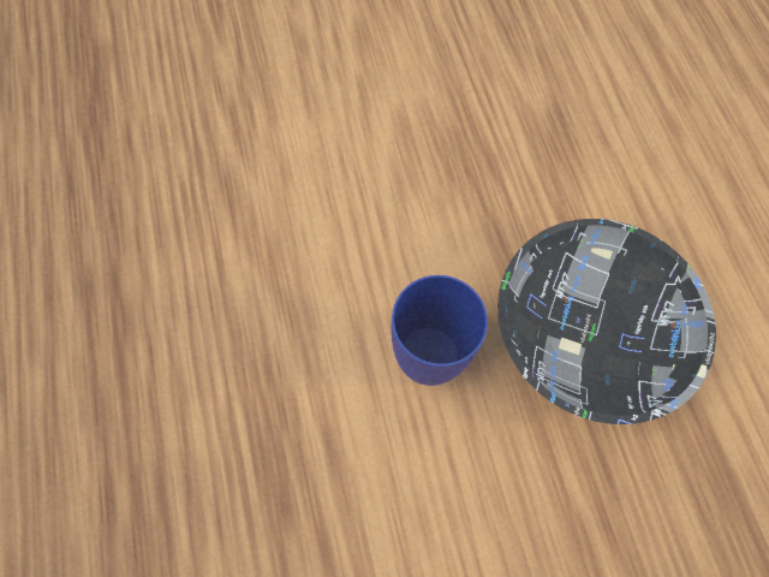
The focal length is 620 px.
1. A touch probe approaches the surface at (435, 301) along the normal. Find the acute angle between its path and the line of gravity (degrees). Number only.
87
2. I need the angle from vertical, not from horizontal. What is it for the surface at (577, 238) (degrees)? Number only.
37
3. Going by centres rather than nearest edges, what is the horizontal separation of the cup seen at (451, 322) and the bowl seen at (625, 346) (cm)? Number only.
11
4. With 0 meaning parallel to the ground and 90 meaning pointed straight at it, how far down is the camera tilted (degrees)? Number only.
68
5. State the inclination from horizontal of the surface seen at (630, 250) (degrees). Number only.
50
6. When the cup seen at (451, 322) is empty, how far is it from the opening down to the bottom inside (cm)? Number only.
7
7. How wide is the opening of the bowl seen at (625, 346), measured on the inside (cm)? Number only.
12
